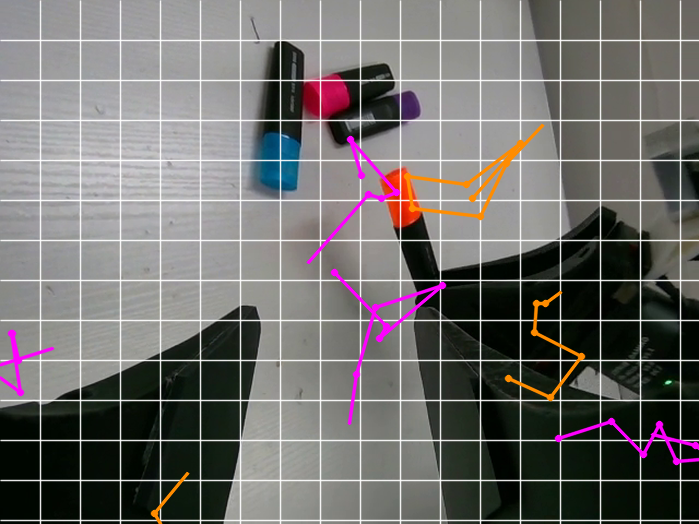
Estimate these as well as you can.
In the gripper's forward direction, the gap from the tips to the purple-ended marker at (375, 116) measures 9.0 inches.
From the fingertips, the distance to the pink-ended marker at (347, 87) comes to 9.1 inches.
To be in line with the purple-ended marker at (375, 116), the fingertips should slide 1.0 inches right.
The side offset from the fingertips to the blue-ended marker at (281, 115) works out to 1.6 inches left.
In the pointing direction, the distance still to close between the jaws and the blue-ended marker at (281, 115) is 6.7 inches.
